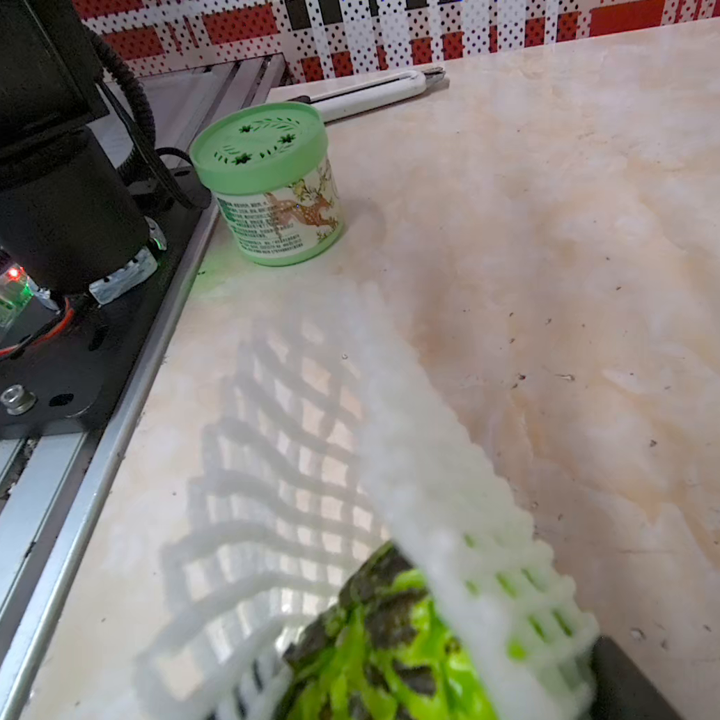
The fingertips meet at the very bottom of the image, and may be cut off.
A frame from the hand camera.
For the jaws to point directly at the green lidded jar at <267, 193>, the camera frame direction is up.
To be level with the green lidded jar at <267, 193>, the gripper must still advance 7.2 in.
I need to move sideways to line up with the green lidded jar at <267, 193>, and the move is 3.0 in left.
